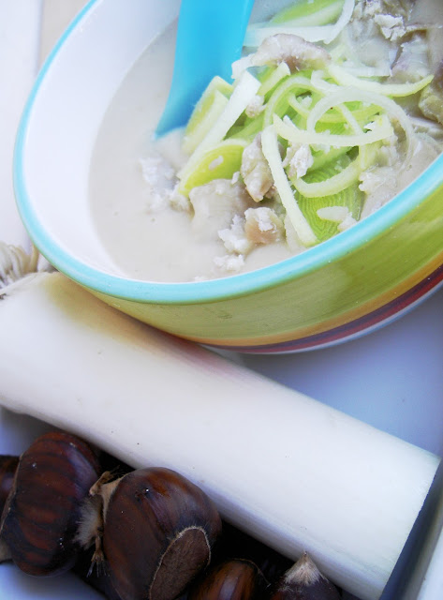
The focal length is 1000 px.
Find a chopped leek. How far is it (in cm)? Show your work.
Pixel: (286, 187)
Edge pixels: (263, 130), (308, 246)
Apparent size = sqrt((308 - 263)^2 + (246 - 130)^2) = 124 px
Real size ≈ 3.5 cm
Depth = focal length * real size / apparent size = 1000 * 3.5 / 124 = 28.2 cm
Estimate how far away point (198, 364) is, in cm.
29.7
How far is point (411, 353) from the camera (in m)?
0.300
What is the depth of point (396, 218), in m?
0.238
